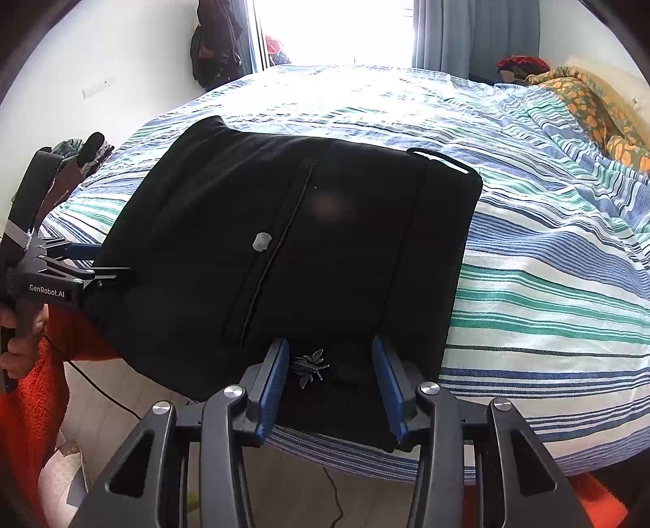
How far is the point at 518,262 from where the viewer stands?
0.484 feet

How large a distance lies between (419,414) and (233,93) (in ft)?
3.507

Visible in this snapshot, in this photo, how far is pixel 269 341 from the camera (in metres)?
0.127

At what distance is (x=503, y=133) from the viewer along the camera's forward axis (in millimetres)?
389

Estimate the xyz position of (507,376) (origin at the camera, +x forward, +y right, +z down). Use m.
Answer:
(0.114, 0.107, 0.058)

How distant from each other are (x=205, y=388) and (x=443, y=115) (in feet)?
2.112

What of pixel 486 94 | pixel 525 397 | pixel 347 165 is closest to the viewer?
pixel 525 397

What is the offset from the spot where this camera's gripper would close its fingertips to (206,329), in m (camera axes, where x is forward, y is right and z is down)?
(0.005, -0.074, -0.007)

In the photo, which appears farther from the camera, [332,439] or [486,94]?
[486,94]

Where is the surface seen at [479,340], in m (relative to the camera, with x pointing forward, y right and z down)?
(0.128, 0.090, 0.036)

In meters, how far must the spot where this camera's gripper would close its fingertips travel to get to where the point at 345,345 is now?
0.011

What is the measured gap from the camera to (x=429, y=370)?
0.371 ft

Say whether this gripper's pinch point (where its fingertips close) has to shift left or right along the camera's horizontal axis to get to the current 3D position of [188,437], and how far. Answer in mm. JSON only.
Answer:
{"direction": "left", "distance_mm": 46}

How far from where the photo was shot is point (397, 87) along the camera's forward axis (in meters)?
0.677

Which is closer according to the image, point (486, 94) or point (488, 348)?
point (488, 348)

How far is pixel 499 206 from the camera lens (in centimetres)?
18.5

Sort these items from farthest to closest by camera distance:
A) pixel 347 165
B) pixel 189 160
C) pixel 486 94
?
pixel 486 94
pixel 189 160
pixel 347 165

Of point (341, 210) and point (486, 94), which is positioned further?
point (486, 94)

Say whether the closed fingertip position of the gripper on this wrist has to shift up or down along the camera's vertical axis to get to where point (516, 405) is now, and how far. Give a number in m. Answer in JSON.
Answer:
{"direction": "down", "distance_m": 0.039}

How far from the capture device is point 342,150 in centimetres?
16.3

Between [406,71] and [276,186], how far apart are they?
1.430 m

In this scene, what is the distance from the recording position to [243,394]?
74mm

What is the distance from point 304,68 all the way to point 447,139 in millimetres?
1353

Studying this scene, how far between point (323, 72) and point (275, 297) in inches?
52.02

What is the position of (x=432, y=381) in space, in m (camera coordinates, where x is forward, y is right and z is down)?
(0.112, 0.053, 0.052)

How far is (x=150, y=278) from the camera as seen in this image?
0.157 m

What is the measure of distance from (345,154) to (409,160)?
0.150 feet
